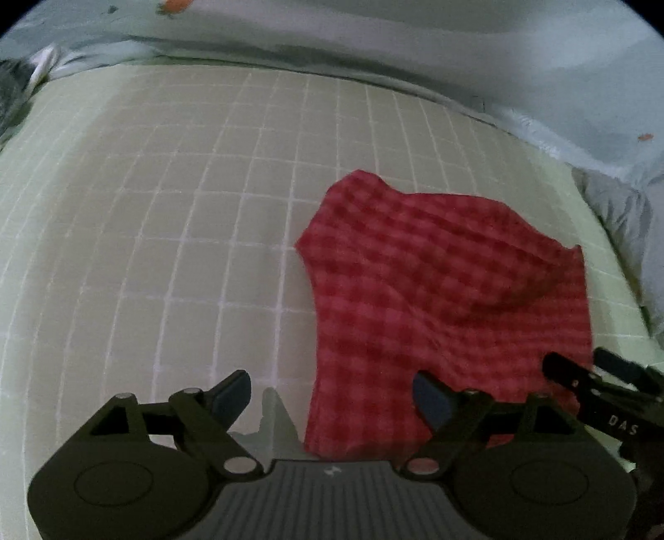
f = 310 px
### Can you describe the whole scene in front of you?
I see a crumpled checked cloth lying on a pale, greenish fabric surface with a grid of white lines. Light grey-white fabric runs along the far edge, and the black jaws of my gripper are at the bottom of the view. Part of another black mechanical device shows at the lower right.

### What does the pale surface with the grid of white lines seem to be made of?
Woven fabric

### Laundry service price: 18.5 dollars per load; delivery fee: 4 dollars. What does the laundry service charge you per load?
18.5 dollars

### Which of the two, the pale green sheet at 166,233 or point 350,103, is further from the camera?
point 350,103

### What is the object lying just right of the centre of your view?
It is a red checked cloth.

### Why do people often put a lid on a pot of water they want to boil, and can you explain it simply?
The lid traps heat and steam, so the water boils faster.

